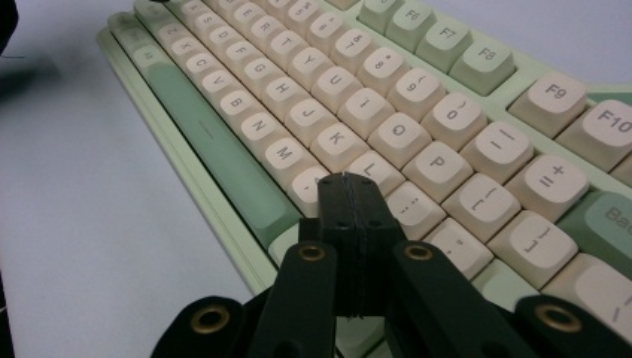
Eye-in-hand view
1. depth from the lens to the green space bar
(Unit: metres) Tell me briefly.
Depth: 0.118 metres.
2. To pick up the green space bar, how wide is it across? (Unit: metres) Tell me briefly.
roughly 0.017 metres
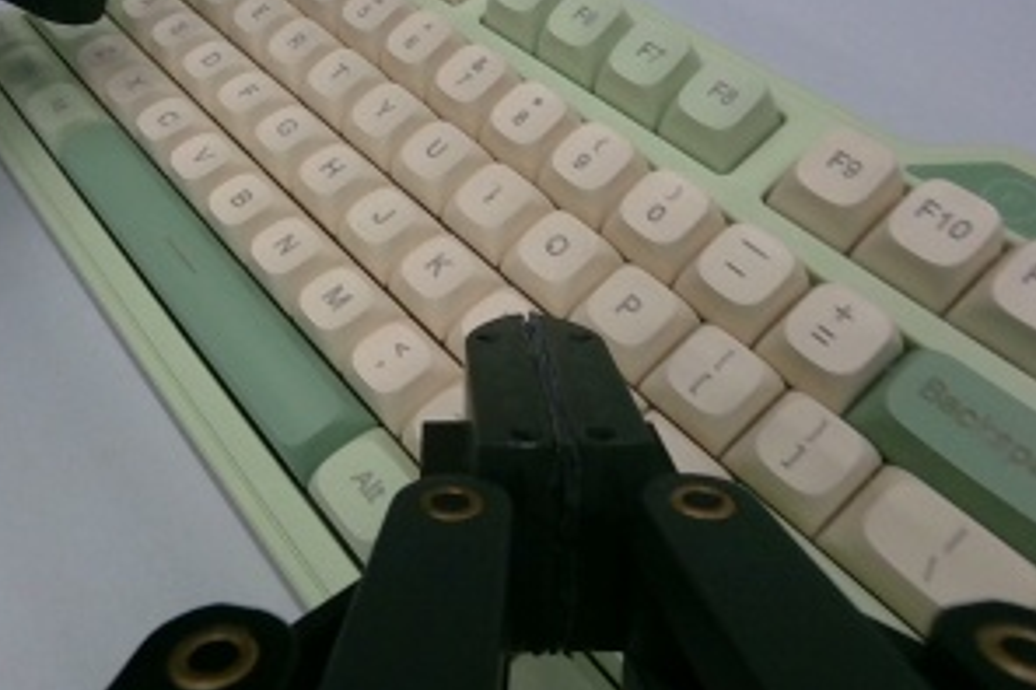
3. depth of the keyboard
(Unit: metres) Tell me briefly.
Depth: 0.173 metres.
